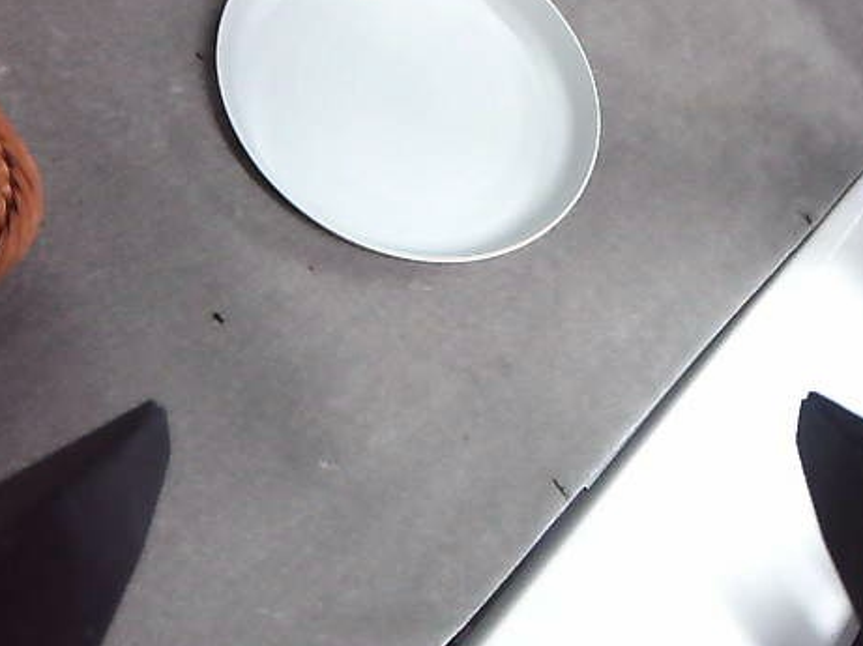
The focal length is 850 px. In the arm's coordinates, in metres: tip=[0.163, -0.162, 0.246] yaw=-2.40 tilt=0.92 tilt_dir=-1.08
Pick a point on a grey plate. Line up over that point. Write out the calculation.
Grey plate: at (407, 83)
Where the gripper would land: (301, 594)
Gap right in the image ≈ 0.025 m
Gap up in the image ≈ 0.228 m
Image right, in the arm's axes = (cos(yaw), sin(yaw)) = (cos(-2.40), sin(-2.40)) = (-0.737, -0.675)
Image up, in the arm's axes = (-sin(yaw), cos(yaw)) = (0.675, -0.737)
Move = gap right × image right + gap up × image up = 0.025 × (-0.737, -0.675) + 0.228 × (0.675, -0.737) = (0.135, -0.185) m
New position = tip + move = (0.163, -0.162) + (0.135, -0.185) = (0.298, -0.347) m
Distance to move = √(0.135² + (-0.185)²) = 0.229 m
Lined up to begin with (within 0.02 m)? 0.229 ≥ 0.02, so no
